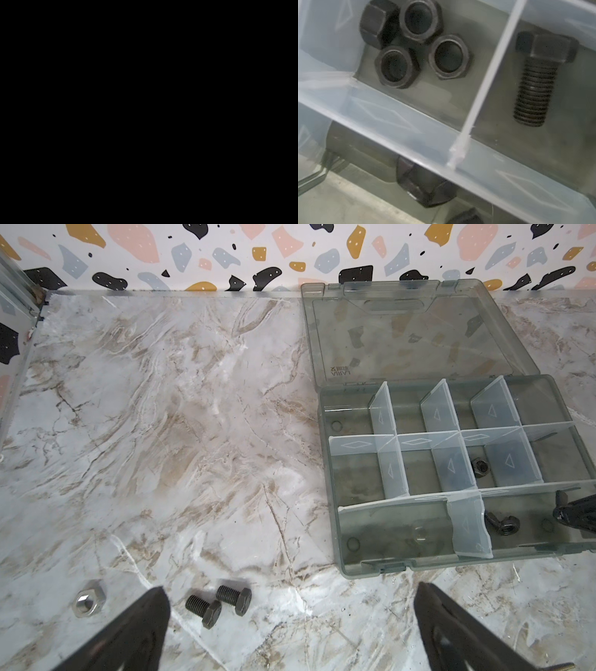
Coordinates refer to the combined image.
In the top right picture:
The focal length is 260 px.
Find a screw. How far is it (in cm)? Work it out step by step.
Location: (541, 78)
Edge pixels: (536, 127), (548, 33)
Span in pixels = √((548 - 536)² + (127 - 33)²) = 95 px
Actual span ≈ 4.1 cm
Depth = focal length · actual span / span in pixels = 260 · 4.1 / 95 = 11.2 cm
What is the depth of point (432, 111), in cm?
14.8
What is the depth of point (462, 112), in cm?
14.4
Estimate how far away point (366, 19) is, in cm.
12.6
